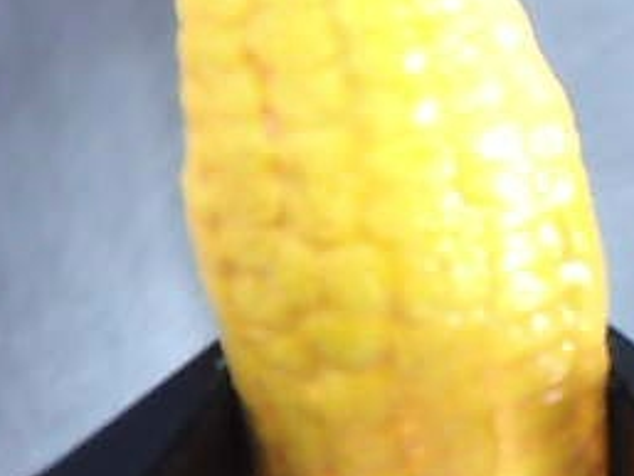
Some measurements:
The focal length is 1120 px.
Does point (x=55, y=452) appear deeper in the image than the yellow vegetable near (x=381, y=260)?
Yes

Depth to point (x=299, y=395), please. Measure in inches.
Around 4.2 in

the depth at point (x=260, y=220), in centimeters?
Around 10.3 cm

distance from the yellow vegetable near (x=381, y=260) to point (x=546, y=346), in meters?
Around 0.018 m

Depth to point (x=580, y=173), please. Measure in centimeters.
Around 10.9 cm

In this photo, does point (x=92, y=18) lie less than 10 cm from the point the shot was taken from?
No

